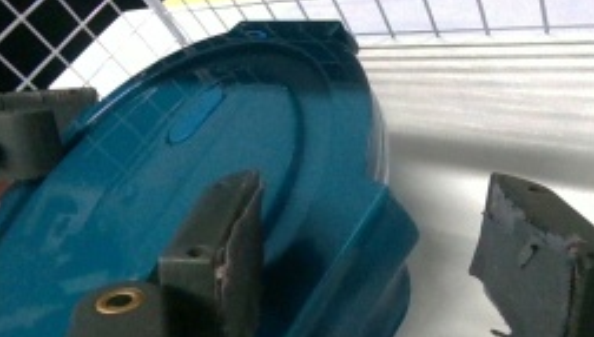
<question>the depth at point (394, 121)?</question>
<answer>About 22.0 centimetres from the camera.</answer>
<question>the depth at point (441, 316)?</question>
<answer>About 15.2 centimetres from the camera.</answer>
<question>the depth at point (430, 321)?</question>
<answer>About 15.3 centimetres from the camera.</answer>
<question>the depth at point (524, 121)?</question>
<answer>About 18.5 centimetres from the camera.</answer>
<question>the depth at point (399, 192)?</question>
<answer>About 19.2 centimetres from the camera.</answer>
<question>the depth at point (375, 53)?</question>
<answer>About 26.1 centimetres from the camera.</answer>
